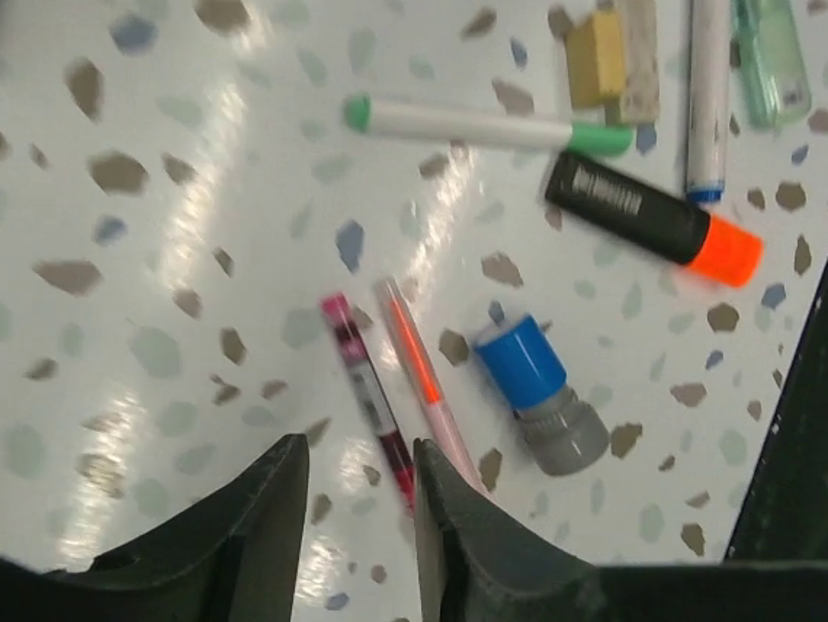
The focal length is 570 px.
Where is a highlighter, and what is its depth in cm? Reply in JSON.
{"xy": [636, 211], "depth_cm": 24.2}
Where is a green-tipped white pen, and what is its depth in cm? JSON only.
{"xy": [382, 116], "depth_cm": 22.1}
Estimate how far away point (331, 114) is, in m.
0.221
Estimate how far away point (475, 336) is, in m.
0.244
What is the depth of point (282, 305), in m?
0.223
